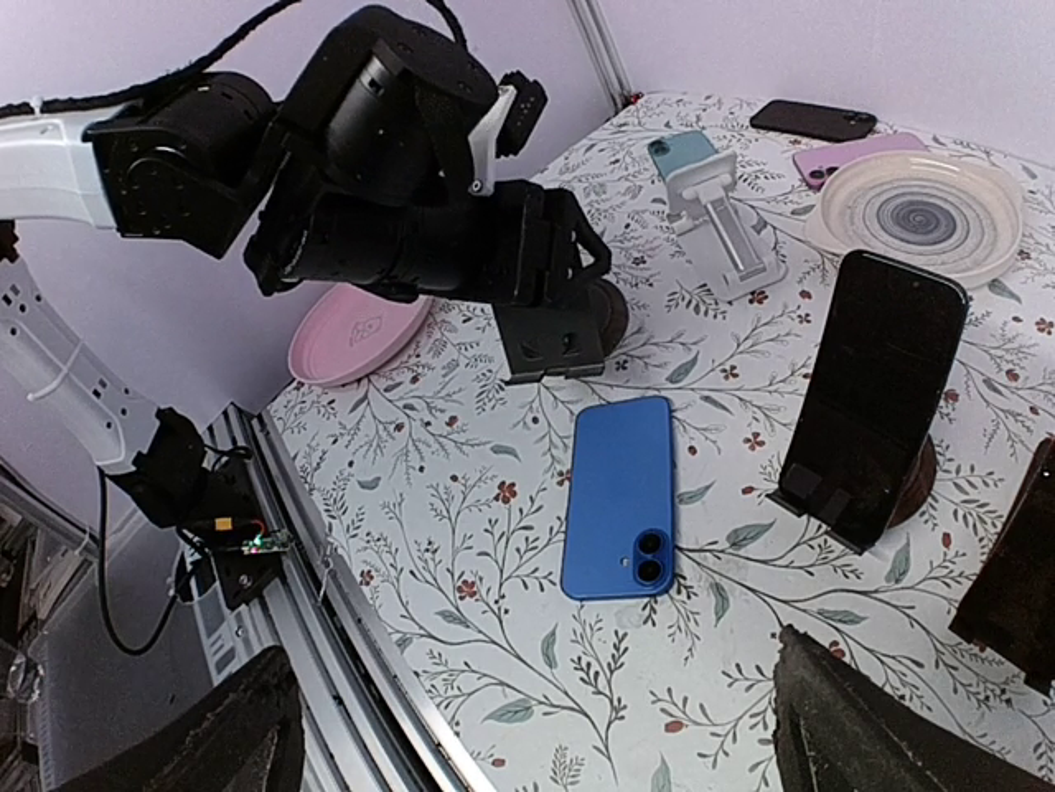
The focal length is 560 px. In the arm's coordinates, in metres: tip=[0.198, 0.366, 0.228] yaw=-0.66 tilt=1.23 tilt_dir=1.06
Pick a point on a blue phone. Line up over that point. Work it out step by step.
Blue phone: at (620, 502)
Where the gripper would land: (703, 756)
Gap right in the picture ≈ -0.028 m
Gap up in the picture ≈ 0.165 m
Picture right, in the arm's axes = (cos(yaw), sin(yaw)) = (cos(-0.66), sin(-0.66)) = (0.790, -0.613)
Picture up, in the arm's axes = (-sin(yaw), cos(yaw)) = (0.613, 0.790)
Move = gap right × picture right + gap up × picture up = -0.028 × (0.790, -0.613) + 0.165 × (0.613, 0.790) = (0.079, 0.148) m
Goal = tip + move = (0.198, 0.366) + (0.079, 0.148) = (0.277, 0.514) m
Distance to move = √(0.079² + 0.148²) = 0.168 m
Lined up before the move (within 0.02 m)? 0.168 ≥ 0.02, so no
